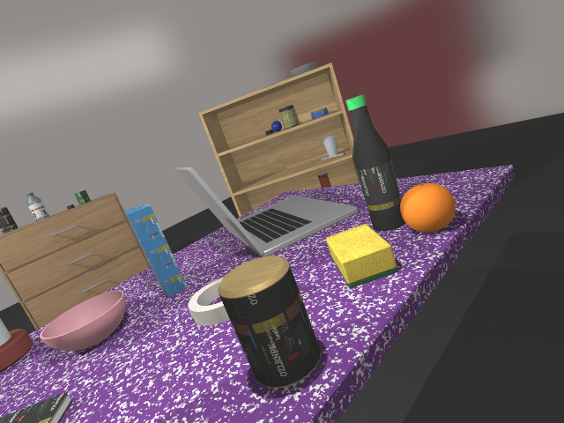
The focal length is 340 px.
Operator: Tell me how far into the scene the box located at <156, 248> sits, measured from the camera. (Unit: cm)
Robot: 63.3 centimetres
Operator: Which lies at the greater depth: the can located at <270, 321> or point <34, 412>?
Robot: Point <34, 412>
Operator: Estimate the true distance between the can located at <270, 321> and the bottle located at <374, 169>. (Unit: cm)
Robot: 35.0 centimetres
Operator: Tell me if the sponge located at <361, 255> is farther away than the bottle located at <374, 169>. Yes or no?
Robot: No
